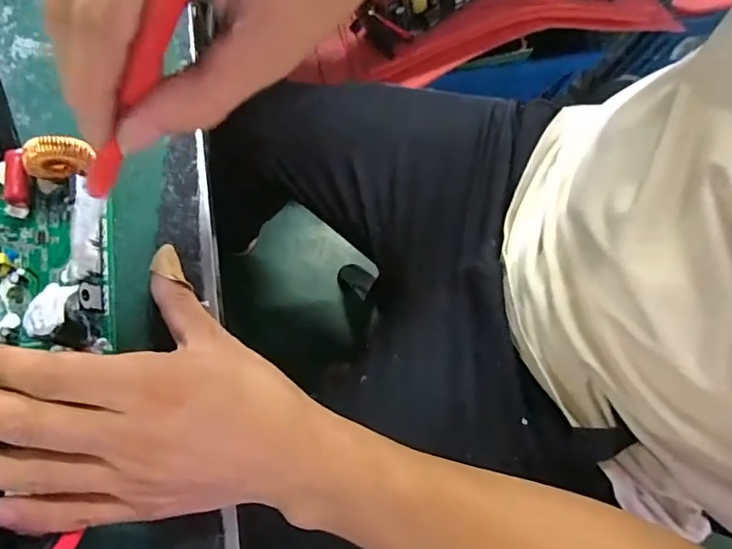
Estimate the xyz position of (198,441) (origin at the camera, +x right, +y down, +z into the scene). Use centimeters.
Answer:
(-7.4, 7.3, 22.3)

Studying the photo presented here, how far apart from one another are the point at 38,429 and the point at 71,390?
1.9 centimetres

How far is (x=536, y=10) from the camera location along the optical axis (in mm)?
828

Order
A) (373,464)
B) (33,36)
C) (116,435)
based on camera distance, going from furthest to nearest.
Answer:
1. (33,36)
2. (373,464)
3. (116,435)

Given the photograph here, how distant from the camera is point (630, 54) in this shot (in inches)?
43.30

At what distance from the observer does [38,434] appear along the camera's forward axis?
19.8cm

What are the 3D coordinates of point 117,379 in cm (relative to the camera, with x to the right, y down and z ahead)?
(-10.4, 4.4, 20.8)

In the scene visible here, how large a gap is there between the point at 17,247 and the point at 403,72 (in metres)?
0.689

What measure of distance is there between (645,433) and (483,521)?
5.25 inches

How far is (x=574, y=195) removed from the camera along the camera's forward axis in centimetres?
36.3

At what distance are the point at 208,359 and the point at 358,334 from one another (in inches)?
30.03

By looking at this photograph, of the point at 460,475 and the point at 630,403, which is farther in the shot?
the point at 630,403

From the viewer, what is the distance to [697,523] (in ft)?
1.318

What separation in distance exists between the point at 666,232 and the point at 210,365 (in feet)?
0.803

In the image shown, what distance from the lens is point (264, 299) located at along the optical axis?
0.992m

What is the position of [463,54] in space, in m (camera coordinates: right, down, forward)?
(0.144, -0.340, 0.836)

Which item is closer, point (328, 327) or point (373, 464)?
point (373, 464)

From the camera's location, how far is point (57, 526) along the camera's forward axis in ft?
0.699

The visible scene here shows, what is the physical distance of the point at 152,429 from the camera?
21.3 centimetres

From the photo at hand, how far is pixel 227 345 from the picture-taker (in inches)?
9.99

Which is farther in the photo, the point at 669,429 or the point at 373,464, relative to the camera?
the point at 669,429

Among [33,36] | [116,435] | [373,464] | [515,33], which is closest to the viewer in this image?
[116,435]

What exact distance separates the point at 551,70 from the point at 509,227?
0.685 meters
